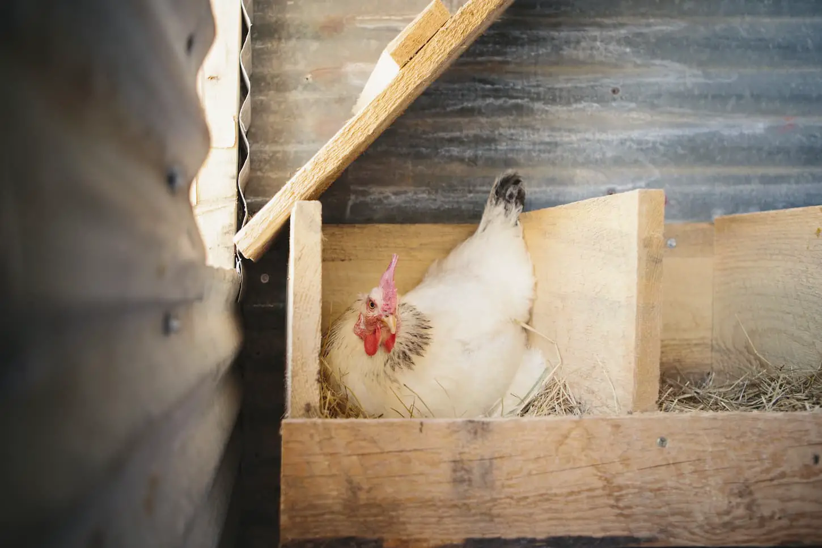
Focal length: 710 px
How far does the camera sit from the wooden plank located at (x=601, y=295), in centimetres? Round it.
Looks like 89 centimetres.
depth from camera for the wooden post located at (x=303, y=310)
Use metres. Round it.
0.81 metres.
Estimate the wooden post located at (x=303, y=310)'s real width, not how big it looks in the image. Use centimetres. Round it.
4 centimetres wide.
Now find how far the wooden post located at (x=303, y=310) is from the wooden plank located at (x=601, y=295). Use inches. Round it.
I get 15 inches.
